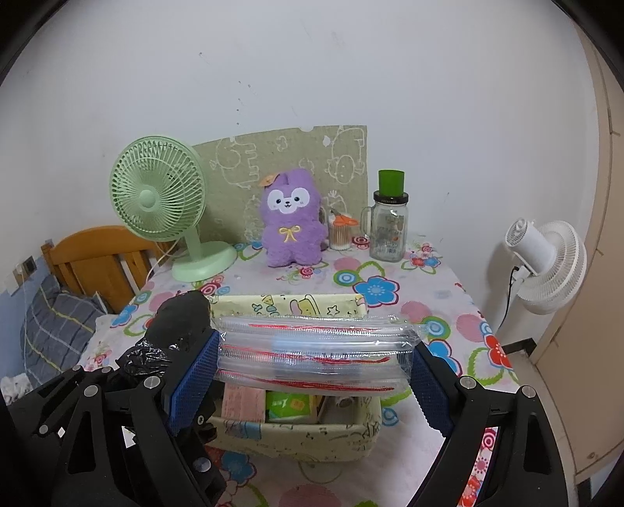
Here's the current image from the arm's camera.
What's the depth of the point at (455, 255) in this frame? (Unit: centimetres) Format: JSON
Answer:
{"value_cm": 63.5}
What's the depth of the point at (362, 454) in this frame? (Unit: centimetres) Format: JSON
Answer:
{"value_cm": 16.0}
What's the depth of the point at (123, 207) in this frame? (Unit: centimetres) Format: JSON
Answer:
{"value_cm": 36.0}
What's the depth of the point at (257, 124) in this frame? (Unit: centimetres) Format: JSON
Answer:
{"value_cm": 48.6}
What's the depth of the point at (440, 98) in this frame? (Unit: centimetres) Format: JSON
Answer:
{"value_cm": 41.9}
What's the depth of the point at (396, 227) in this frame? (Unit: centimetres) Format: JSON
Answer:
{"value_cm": 45.2}
